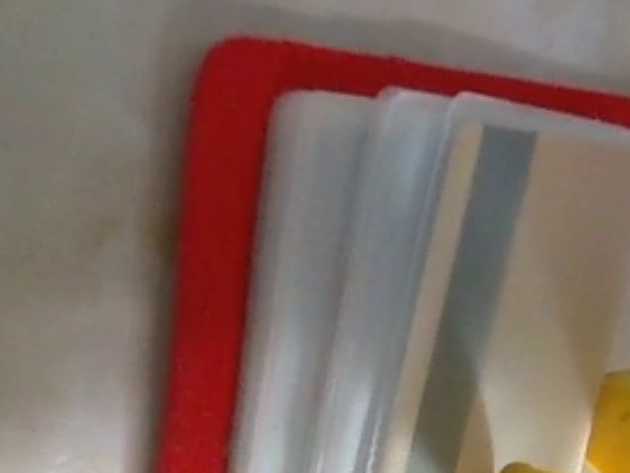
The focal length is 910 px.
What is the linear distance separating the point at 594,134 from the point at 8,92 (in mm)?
92

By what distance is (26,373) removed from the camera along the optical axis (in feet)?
0.352

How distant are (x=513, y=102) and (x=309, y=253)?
48 millimetres

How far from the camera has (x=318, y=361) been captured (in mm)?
124

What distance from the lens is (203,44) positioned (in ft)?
0.369

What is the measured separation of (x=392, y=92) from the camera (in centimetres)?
12.2

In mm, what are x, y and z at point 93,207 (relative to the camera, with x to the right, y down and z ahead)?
(-26, -3, 108)

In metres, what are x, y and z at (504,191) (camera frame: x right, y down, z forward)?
(0.028, -0.007, 0.133)

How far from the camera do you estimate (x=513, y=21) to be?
5.70 inches

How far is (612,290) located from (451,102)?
5.6 centimetres

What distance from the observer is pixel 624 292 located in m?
0.164

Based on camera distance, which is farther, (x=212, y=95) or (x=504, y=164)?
(x=504, y=164)

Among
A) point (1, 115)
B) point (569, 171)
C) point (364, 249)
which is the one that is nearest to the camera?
point (1, 115)

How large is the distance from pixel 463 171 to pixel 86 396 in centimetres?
5.8

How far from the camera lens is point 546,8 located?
0.488 ft

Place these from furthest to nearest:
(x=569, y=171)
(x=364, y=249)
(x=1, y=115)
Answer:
(x=569, y=171), (x=364, y=249), (x=1, y=115)

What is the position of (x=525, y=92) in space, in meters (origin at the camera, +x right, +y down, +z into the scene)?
(0.034, -0.023, 0.147)

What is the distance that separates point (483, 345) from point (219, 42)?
0.061 metres

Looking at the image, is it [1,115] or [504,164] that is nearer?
[1,115]

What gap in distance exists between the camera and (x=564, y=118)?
149 millimetres

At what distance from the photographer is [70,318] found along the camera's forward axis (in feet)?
0.358

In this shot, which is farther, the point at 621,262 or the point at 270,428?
the point at 621,262
